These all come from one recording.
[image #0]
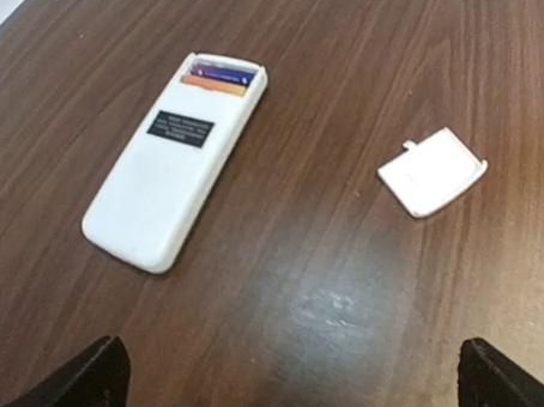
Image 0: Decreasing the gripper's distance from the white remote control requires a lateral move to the left.
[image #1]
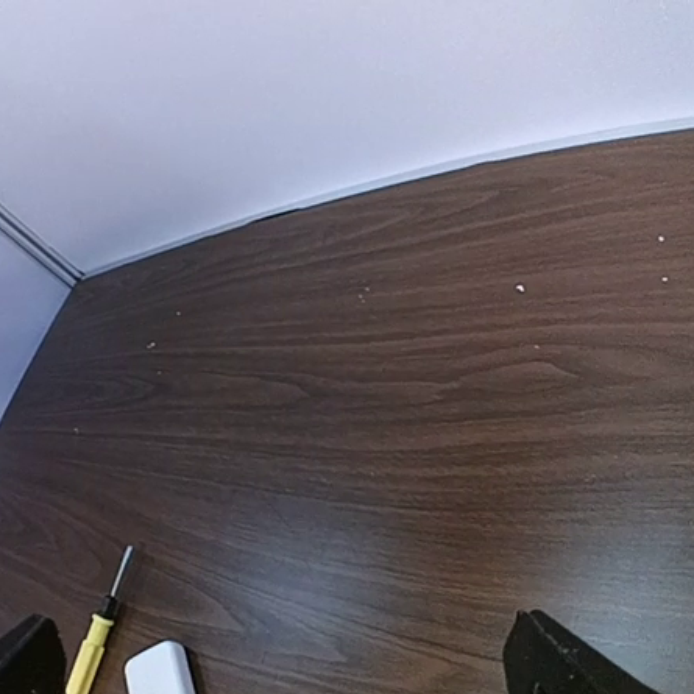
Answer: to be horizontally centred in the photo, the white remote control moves right.
